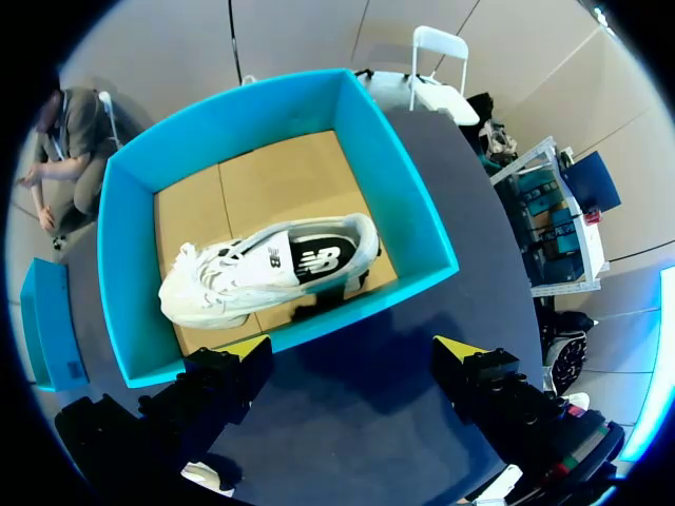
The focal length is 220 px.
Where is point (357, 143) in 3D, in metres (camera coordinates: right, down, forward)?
(0.007, -0.166, 0.290)

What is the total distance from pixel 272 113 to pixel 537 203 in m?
1.34

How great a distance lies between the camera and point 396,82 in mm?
1537

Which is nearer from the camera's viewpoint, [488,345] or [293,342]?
[293,342]

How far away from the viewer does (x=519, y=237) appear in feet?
3.52

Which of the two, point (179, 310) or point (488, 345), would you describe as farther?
point (488, 345)

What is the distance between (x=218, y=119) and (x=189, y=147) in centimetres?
6.4

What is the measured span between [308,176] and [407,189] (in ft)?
0.57

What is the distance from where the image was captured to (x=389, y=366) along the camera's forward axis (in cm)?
30.4

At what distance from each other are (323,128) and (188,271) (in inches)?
12.17

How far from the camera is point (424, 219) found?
215 mm

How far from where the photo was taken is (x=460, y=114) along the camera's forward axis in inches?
37.34

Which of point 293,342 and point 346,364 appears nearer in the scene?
point 293,342

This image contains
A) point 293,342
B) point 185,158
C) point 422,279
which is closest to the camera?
point 293,342

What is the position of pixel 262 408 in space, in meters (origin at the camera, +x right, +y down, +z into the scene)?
(-0.134, 0.222, 0.256)

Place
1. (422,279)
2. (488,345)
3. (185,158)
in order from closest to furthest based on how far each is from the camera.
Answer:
(422,279), (185,158), (488,345)

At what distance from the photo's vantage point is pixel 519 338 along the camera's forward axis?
1.186 feet

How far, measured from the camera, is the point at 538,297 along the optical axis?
104.3 cm

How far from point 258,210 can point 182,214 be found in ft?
0.45

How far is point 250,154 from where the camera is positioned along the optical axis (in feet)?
1.03

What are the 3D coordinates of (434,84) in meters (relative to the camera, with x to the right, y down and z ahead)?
(0.508, -1.087, 0.998)

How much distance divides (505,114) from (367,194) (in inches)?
89.14

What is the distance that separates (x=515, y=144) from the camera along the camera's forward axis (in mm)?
1144
